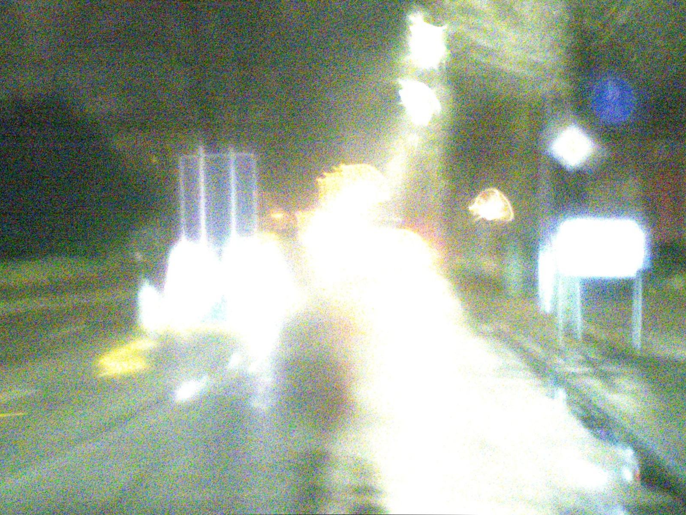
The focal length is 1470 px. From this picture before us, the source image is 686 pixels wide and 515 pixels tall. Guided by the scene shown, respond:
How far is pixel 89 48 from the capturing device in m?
42.3

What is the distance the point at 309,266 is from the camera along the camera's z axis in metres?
25.0

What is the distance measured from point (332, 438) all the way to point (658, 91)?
9.10 metres

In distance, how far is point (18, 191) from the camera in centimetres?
5696

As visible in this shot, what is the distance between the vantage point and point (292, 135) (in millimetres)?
25190

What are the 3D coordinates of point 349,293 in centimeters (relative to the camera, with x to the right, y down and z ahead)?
(11, 61, 2508)

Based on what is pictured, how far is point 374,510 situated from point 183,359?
16870 millimetres

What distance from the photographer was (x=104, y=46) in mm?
42367

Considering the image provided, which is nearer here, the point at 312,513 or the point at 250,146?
the point at 312,513

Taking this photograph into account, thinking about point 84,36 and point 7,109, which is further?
point 7,109

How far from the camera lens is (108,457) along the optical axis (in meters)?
10.4

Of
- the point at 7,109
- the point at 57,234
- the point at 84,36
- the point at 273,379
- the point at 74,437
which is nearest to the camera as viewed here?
the point at 74,437

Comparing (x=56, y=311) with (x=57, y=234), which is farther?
(x=57, y=234)

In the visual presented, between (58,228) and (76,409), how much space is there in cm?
4428

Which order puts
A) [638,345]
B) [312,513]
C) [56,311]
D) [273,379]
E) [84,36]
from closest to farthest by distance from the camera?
[312,513]
[638,345]
[273,379]
[56,311]
[84,36]

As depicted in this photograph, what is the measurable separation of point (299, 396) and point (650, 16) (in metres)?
9.39

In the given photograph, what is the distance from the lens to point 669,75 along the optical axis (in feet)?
61.9

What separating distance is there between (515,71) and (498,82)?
2.62 m

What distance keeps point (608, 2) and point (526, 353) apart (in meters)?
4.60

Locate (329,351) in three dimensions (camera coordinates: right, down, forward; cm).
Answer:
(-23, 160, 2513)

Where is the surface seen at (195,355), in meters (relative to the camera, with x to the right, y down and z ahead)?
(-2.53, 1.67, 25.24)

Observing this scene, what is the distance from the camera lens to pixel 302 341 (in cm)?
2499

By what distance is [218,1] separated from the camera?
140ft
